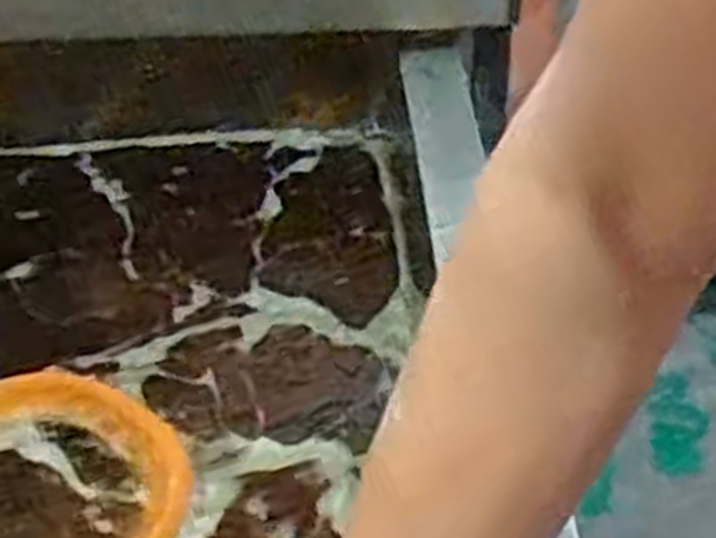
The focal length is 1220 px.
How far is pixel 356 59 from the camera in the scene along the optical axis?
0.861 meters

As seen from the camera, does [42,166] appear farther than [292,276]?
Yes

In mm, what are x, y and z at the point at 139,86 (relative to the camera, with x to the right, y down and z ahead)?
(-151, -126, 858)

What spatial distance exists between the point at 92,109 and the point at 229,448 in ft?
1.040

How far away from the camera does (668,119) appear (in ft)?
1.085

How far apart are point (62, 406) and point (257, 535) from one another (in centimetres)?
14.6

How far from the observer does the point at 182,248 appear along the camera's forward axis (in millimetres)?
807

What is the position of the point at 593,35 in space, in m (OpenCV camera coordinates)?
(0.063, -0.062, 0.328)

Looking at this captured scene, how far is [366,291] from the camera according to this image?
770mm

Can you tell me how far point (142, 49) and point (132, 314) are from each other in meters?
0.186

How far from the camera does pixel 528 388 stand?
0.352m

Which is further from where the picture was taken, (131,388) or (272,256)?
(272,256)

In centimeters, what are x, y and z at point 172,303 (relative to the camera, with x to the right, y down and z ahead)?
(-11.6, 2.2, 77.1)

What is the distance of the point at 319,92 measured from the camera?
2.887 feet

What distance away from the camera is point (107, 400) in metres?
0.696

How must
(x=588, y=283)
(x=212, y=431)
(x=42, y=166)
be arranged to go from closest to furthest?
1. (x=588, y=283)
2. (x=212, y=431)
3. (x=42, y=166)

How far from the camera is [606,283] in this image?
352 mm

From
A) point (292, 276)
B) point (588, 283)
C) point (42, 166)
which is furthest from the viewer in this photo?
point (42, 166)

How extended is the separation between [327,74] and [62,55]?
180mm

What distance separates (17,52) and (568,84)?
0.581m

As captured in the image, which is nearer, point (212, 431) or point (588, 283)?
point (588, 283)

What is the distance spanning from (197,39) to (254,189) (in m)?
0.110

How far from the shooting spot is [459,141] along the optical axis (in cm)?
76.4
